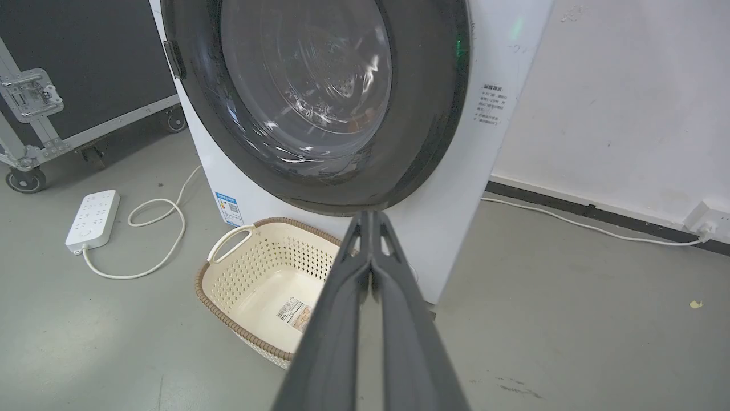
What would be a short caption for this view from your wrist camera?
Gripper facing a front-loading washing machine

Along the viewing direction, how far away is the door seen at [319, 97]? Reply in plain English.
The range from the camera to the door seen at [319, 97] is 472 mm.

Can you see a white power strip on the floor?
Yes, on the left.

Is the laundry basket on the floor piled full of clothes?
No, it holds no clothes.

